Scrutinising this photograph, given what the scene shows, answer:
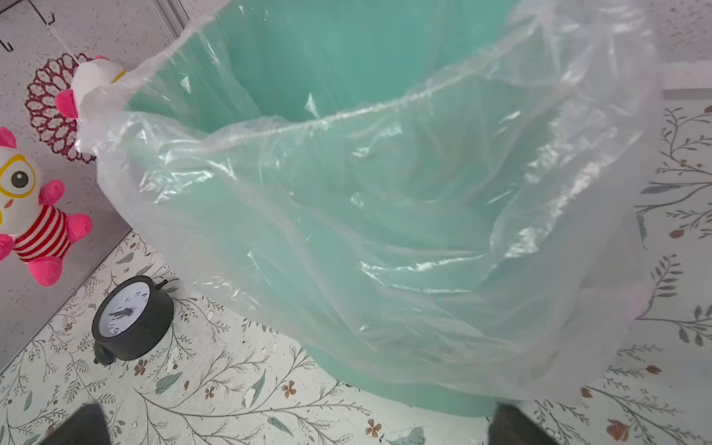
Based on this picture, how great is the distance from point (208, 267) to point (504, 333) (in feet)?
0.402

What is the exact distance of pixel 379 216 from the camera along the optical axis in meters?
0.132

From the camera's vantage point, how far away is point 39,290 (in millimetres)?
586

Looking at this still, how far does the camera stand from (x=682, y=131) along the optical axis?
412 millimetres

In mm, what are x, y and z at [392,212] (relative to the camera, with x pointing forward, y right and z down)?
(131, 11, -3)

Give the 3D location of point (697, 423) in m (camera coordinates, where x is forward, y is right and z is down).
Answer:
(0.270, 0.200, 0.111)

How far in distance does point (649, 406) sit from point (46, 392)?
59.3 centimetres

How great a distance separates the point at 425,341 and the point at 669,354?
22.0 centimetres

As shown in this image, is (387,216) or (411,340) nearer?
(387,216)

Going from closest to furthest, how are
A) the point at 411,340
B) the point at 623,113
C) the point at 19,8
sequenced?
the point at 623,113 < the point at 411,340 < the point at 19,8

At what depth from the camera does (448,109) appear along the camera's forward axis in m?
0.110

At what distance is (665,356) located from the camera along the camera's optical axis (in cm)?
29.6

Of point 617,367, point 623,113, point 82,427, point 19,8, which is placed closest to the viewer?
point 82,427

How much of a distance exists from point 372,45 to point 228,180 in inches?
8.77

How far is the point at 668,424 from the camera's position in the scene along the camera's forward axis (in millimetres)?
272

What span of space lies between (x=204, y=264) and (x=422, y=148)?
0.105 m

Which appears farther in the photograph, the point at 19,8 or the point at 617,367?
the point at 19,8

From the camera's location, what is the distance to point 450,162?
119 mm

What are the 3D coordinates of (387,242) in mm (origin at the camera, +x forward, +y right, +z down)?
(140, 10, 6)

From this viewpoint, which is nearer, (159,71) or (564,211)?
(564,211)

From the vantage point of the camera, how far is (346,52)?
313 mm

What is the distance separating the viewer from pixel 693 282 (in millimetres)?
322
